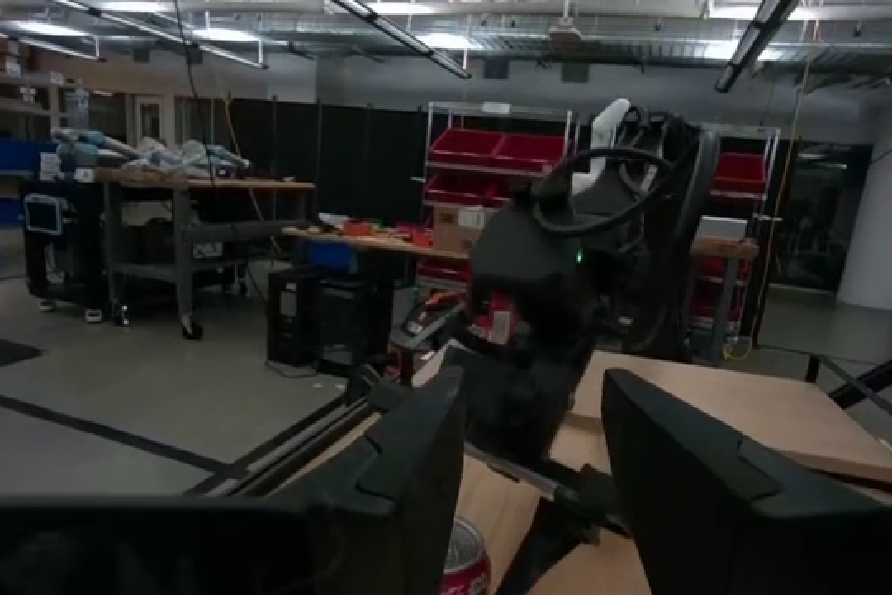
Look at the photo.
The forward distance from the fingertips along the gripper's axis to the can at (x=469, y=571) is 0.130 m.
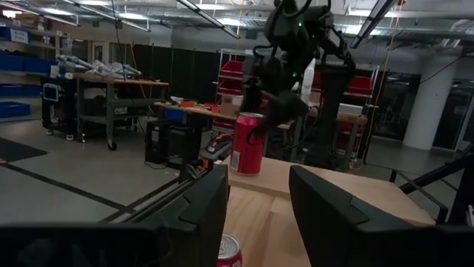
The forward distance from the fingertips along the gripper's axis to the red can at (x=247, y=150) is 0.348 m.
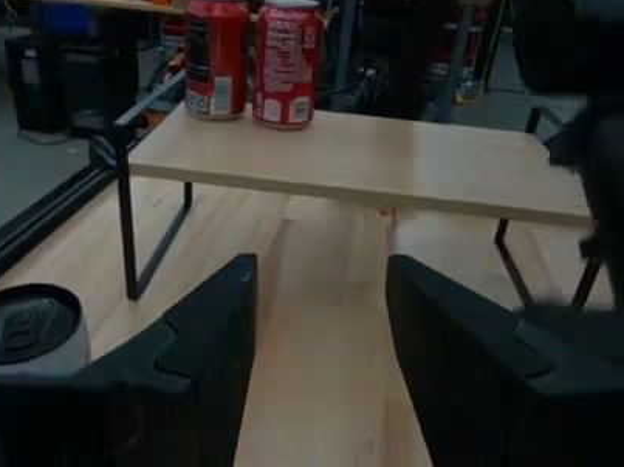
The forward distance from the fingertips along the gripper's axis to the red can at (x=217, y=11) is 0.417 m.
